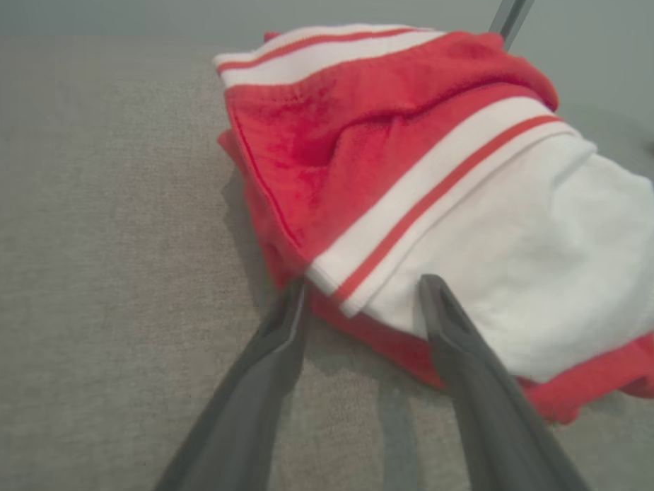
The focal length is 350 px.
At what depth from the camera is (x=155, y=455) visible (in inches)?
3.63

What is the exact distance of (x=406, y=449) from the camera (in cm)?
10.2

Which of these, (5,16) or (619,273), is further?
(5,16)

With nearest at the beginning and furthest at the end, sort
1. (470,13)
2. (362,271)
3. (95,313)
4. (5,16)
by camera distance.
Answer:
(362,271) < (95,313) < (5,16) < (470,13)

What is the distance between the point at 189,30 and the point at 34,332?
548mm

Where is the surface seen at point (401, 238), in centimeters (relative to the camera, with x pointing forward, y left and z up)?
(9.5, -2.1, 0.2)

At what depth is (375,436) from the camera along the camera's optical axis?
4.06 inches

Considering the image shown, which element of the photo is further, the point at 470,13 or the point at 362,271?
the point at 470,13

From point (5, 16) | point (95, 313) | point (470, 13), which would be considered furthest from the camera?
point (470, 13)

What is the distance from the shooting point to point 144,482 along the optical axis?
0.09 meters

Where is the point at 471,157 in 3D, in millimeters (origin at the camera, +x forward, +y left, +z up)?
(100, -43, 26)

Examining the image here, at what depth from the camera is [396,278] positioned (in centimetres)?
9.5

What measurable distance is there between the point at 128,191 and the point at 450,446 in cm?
15.1

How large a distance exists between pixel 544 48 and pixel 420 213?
77.7 cm

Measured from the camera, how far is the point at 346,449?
100 mm

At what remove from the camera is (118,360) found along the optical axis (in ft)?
0.34

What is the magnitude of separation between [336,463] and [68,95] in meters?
0.21

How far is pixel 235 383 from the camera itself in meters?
0.07

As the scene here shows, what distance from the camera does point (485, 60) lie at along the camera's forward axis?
4.75 inches

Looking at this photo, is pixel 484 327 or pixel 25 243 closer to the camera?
pixel 484 327

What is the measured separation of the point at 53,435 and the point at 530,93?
17.5cm

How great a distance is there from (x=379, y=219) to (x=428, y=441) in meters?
0.07

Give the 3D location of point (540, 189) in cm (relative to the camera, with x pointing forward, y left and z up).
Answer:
(9.2, -6.0, 1.6)
